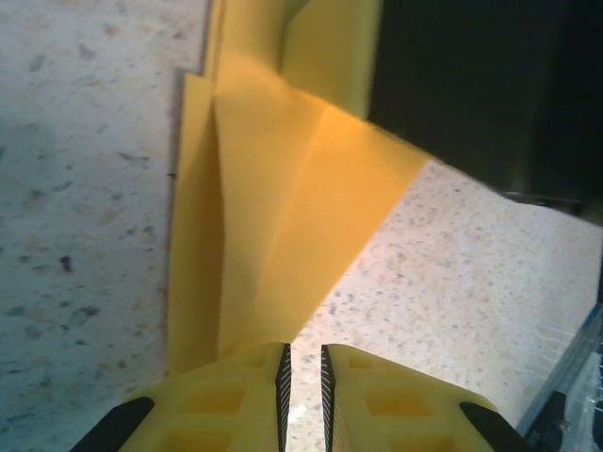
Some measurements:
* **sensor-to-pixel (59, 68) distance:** 7.1 centimeters.
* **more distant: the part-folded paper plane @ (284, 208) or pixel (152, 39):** The part-folded paper plane @ (284, 208).
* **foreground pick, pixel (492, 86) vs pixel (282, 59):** Pixel (492, 86).
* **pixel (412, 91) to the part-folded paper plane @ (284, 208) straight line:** 5.4 centimeters.
